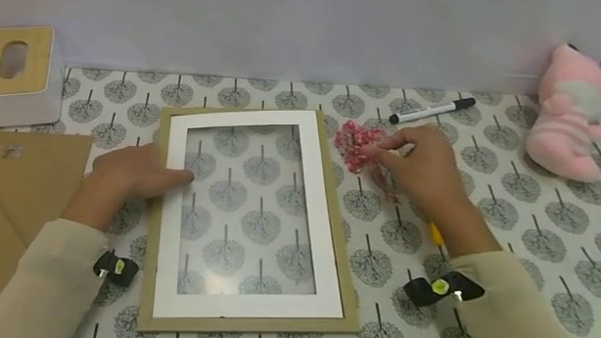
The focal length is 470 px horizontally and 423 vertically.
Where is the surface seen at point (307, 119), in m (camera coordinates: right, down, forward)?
(0.009, -0.078, 0.661)

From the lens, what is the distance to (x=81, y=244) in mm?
439

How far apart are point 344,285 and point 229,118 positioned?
0.929 ft

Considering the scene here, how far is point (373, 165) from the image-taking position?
67.6cm

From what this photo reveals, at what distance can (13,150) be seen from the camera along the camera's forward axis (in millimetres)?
587

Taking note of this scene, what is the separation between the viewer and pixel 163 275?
0.545m

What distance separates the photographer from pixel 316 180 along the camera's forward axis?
2.050ft

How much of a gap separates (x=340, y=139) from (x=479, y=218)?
217 mm

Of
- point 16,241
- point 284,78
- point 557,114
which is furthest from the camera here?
point 284,78

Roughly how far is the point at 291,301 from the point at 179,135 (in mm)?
273

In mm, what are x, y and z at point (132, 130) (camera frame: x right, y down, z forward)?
(-239, -58, 642)

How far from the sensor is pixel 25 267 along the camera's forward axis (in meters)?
0.419

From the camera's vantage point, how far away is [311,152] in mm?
636

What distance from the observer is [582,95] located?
2.241 feet

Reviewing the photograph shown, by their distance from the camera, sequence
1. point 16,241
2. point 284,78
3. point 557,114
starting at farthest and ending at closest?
point 284,78 > point 557,114 > point 16,241

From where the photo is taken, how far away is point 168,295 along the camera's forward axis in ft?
1.750

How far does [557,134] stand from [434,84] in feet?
0.596

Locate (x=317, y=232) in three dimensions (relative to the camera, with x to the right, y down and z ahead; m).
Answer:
(0.018, 0.084, 0.599)

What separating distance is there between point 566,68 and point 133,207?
61.4 cm

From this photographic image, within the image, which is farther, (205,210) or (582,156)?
(582,156)

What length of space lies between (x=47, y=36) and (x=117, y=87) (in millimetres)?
130

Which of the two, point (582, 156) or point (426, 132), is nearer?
point (426, 132)
